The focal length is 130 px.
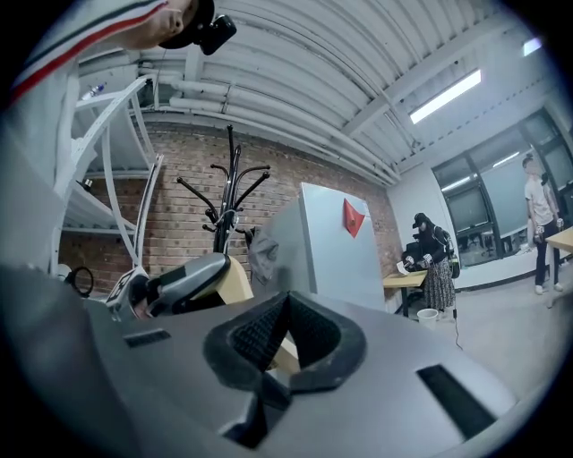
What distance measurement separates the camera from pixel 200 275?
0.423 ft

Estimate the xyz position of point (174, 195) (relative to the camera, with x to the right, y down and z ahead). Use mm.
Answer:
(-829, -227, 812)

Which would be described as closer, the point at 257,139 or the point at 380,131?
the point at 257,139

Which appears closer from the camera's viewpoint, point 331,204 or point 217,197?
point 331,204

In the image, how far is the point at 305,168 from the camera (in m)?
1.55

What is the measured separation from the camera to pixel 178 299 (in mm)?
116

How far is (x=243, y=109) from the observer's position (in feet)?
3.22

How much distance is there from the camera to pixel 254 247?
462mm

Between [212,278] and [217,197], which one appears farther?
[217,197]

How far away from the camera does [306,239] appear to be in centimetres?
50.4

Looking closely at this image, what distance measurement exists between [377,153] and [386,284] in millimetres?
2286

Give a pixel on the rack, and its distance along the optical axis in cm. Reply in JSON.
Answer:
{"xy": [229, 201], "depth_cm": 48.7}

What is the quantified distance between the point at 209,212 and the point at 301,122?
1547 mm

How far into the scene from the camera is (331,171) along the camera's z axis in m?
1.82

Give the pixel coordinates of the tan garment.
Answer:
(285, 353)

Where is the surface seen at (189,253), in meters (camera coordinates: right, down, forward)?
(-0.652, 0.183, 0.780)

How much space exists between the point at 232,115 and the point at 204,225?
44.74 inches

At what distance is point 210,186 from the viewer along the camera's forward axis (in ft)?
3.17

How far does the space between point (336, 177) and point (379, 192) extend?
144.4cm
